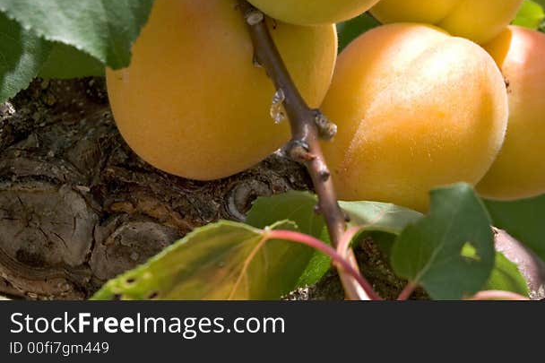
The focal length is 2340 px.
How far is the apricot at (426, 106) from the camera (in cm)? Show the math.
Edge pixels: (413, 23), (413, 210)
Real size ~ 4.3 cm
Apparent size = 210 - 23 = 187 px
Distance from the camera = focal length * real size / apparent size = 2340 * 4.3 / 187 = 53.8 cm
